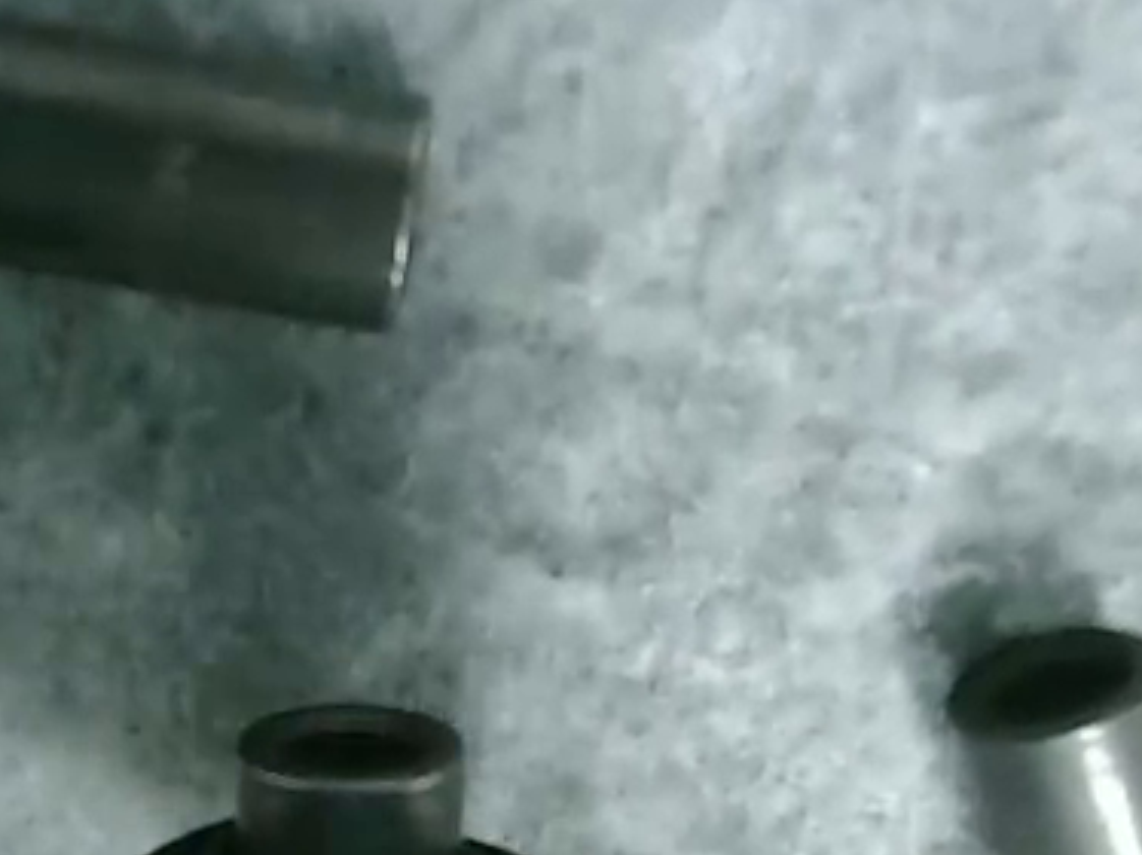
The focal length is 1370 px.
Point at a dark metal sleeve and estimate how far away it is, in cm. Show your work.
Position in the image: (114, 163)
Edge pixels: (154, 292), (198, 61)
Size in the image = sqrt((198 - 154)**2 + (292 - 61)**2) = 235 px
Physical size ~ 1.7 cm
Distance from the camera = focal length * physical size / size in the image = 1370 * 1.7 / 235 = 9.9 cm
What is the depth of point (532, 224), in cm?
11.2
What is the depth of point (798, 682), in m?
0.125
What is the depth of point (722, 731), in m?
0.126
